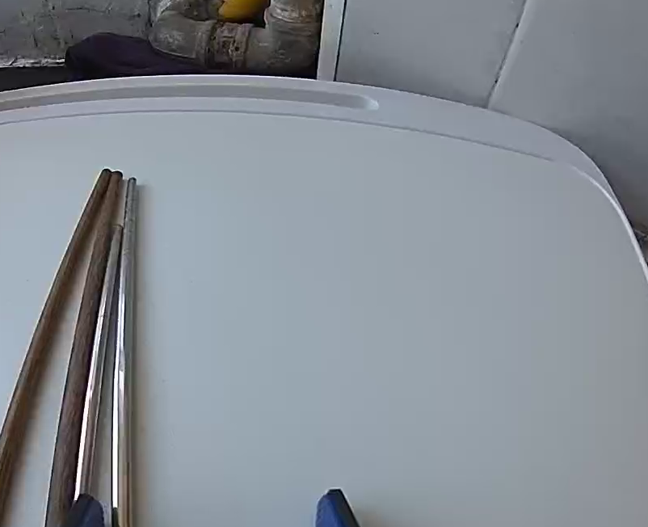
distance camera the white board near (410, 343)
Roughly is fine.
around 16 cm
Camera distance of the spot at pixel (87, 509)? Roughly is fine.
around 9 cm
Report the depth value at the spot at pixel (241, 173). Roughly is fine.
around 19 cm
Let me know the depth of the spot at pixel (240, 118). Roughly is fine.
around 22 cm
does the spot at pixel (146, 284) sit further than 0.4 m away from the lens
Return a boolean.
false
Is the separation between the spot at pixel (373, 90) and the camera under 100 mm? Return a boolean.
false
